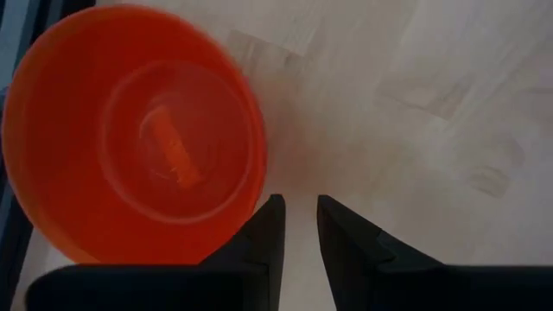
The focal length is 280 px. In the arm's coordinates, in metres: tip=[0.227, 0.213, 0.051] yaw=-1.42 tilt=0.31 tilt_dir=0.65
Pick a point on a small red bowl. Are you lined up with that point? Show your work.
Small red bowl: at (130, 130)
Spot straight below the gripper: (310, 184)
Error right in the image ≈ -0.105 m
Error up in the image ≈ 0.031 m
Image right, in the arm's axes = (cos(yaw), sin(yaw)) = (cos(-1.42), sin(-1.42)) = (0.150, -0.989)
Image up, in the arm's axes = (-sin(yaw), cos(yaw)) = (0.989, 0.150)
Move = error right × image right + error up × image up = -0.105 × (0.150, -0.989) + 0.031 × (0.989, 0.150) = (0.015, 0.108) m
Goal = tip + move = (0.227, 0.213) + (0.015, 0.108) = (0.242, 0.321) m
Distance to move = √(0.015² + 0.108²) = 0.109 m
Lined up (within 0.02 m)? 0.109 ≥ 0.02, so no
